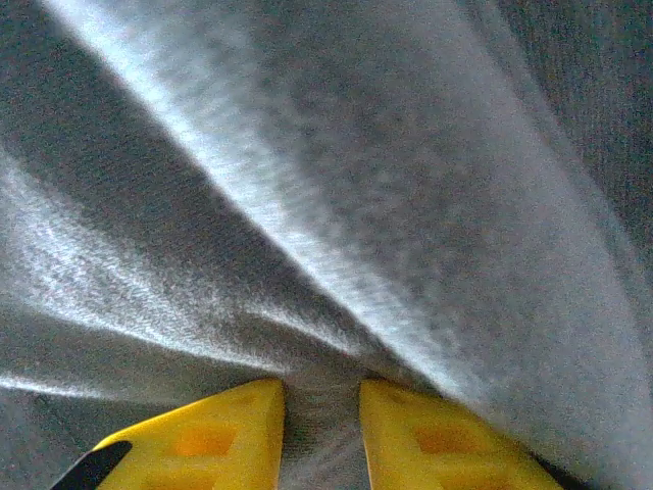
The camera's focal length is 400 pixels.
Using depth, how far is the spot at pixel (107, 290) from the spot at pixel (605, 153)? 3.5 in
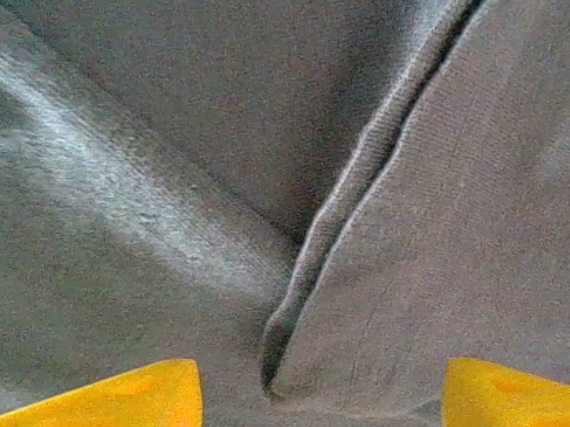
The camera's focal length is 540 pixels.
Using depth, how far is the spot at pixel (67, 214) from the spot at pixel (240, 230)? 1.2 in
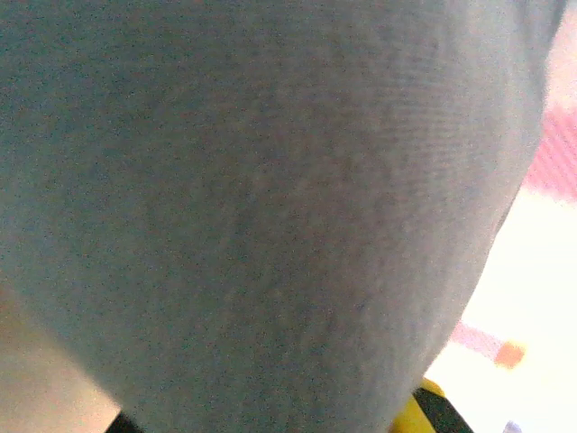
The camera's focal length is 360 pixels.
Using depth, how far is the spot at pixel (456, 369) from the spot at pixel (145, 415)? 28.8 in
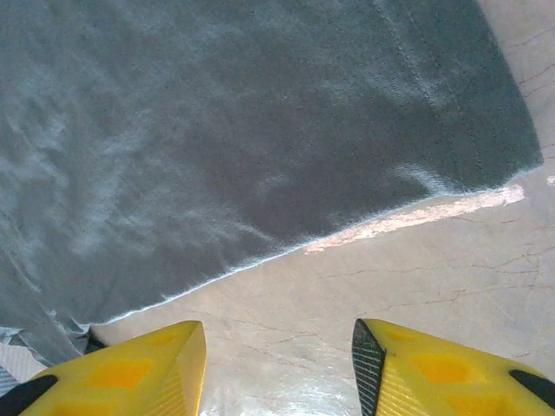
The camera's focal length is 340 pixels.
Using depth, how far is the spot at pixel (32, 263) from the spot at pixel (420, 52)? 13.5 in
